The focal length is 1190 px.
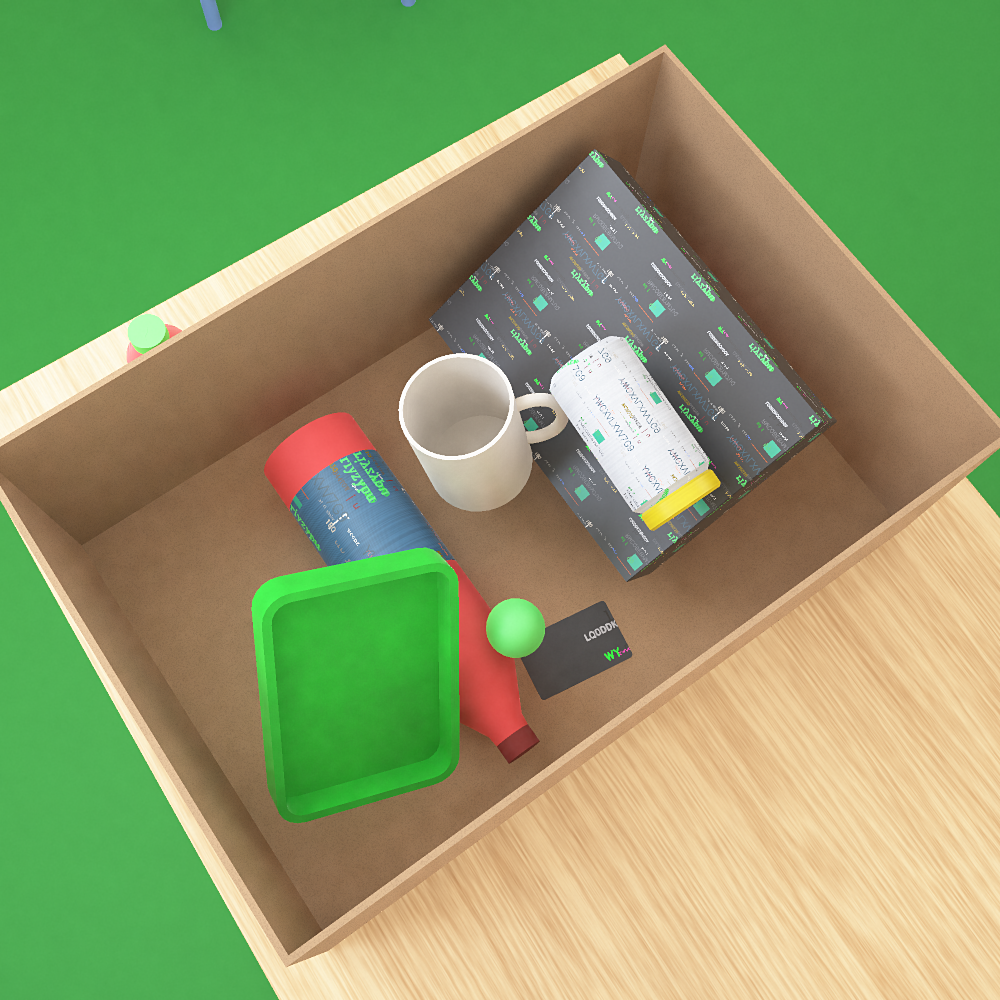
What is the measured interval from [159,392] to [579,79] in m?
0.559

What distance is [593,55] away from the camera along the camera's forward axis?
7.606 ft

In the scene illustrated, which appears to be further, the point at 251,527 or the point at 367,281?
the point at 251,527

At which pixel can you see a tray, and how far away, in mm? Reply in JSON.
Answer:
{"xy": [358, 681], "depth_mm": 871}

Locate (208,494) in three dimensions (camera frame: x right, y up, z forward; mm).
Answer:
(-253, 5, 1036)

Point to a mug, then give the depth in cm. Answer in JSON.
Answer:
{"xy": [467, 421], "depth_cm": 98.8}

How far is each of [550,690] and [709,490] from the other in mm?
242

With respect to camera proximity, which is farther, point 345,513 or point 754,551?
point 754,551

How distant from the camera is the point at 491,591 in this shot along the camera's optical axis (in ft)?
3.329

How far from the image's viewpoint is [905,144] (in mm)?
2270

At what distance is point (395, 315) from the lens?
1025mm

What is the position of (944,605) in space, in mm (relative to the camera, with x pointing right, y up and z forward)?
(381, -91, 1022)

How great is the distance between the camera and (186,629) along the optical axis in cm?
99.9

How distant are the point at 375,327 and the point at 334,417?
0.095 metres

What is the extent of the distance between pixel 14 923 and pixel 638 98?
1529mm

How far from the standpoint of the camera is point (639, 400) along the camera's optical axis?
84.7 cm

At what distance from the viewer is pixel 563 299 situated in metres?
0.958

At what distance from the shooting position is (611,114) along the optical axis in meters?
0.964

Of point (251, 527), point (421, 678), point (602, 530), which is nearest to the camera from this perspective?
point (421, 678)
